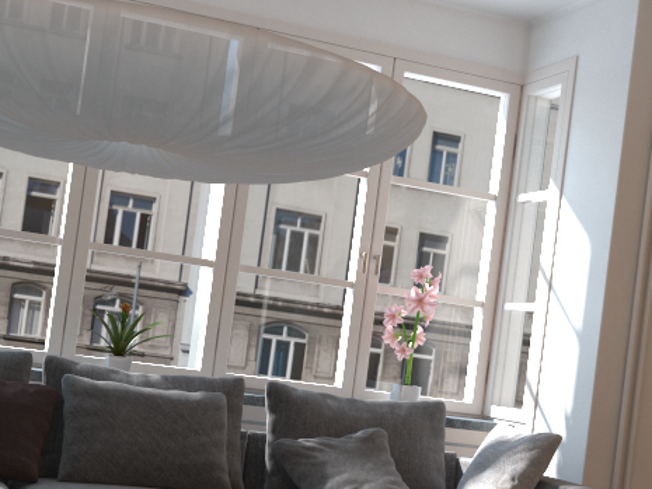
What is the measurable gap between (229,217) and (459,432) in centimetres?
144

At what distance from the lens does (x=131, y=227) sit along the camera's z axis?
5890 centimetres

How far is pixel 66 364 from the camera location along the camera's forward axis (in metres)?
4.81

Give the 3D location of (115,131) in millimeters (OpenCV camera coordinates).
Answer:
(-477, -256, 2824)

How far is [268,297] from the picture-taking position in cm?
5586

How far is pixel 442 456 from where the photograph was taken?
5.26 meters

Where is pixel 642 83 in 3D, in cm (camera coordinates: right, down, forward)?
(135, -68, 533)

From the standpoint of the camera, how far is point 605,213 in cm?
532

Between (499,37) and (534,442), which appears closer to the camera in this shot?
(534,442)

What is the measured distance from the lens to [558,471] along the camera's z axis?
17.5 ft

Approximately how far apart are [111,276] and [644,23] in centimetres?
5455

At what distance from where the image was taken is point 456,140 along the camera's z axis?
5616cm

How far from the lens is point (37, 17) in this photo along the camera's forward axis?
2.47 m

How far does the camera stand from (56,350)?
537 cm

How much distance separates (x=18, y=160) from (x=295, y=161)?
5826cm

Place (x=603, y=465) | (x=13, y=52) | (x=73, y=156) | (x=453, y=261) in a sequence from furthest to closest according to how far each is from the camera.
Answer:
(x=453, y=261), (x=603, y=465), (x=73, y=156), (x=13, y=52)

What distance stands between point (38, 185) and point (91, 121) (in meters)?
58.0

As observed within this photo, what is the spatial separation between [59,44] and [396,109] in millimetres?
793

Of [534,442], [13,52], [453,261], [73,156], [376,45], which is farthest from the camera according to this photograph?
[453,261]

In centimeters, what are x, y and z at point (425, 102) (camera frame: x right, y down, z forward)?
(449, -637, 5653)

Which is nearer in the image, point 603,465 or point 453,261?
point 603,465

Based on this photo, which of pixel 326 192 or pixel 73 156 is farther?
pixel 326 192

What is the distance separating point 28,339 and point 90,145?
56.8 meters
